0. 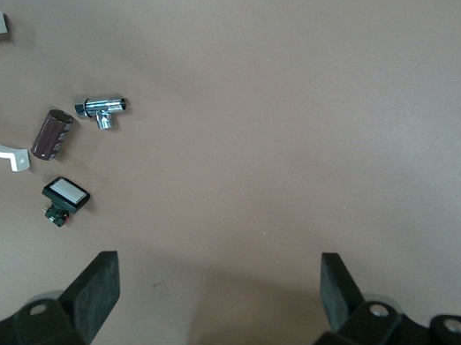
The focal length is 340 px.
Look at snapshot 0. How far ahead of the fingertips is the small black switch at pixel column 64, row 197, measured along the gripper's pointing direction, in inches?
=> 10.8 inches
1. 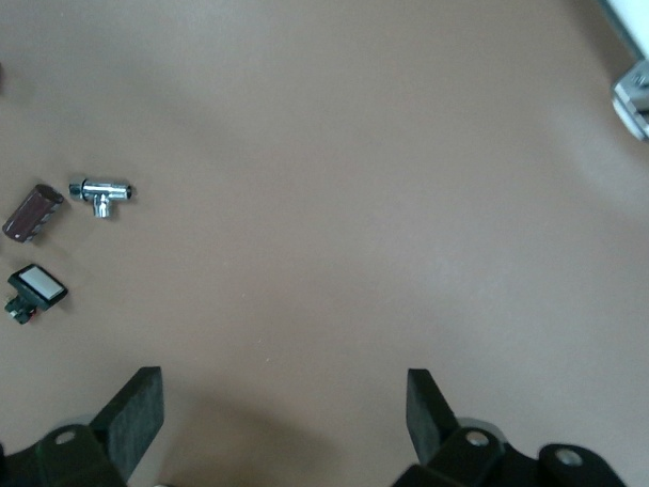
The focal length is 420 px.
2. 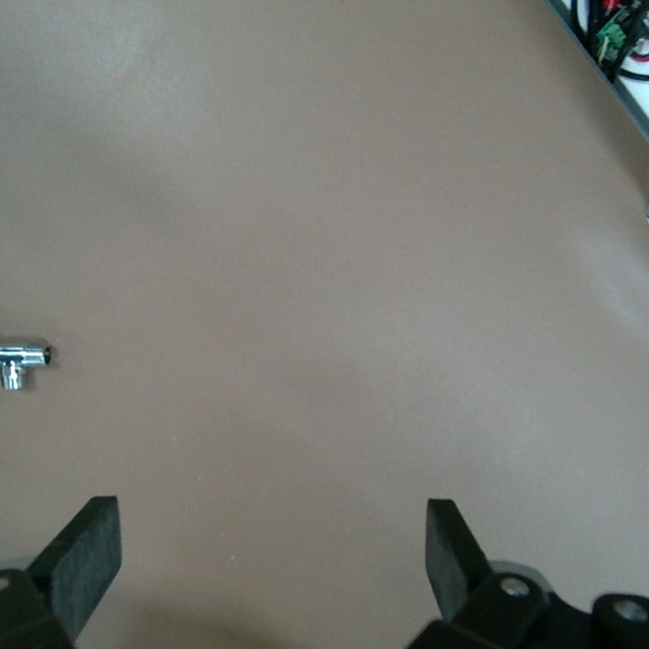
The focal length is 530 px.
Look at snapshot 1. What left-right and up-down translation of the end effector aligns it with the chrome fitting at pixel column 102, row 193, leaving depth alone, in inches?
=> 8.2 inches to the left, then 3.3 inches up
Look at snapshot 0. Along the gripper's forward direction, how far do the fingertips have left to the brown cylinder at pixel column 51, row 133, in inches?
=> 10.5 inches
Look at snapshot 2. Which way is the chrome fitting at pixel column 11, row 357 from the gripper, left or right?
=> left
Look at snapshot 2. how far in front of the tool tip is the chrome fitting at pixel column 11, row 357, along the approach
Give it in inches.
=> 10.2 inches
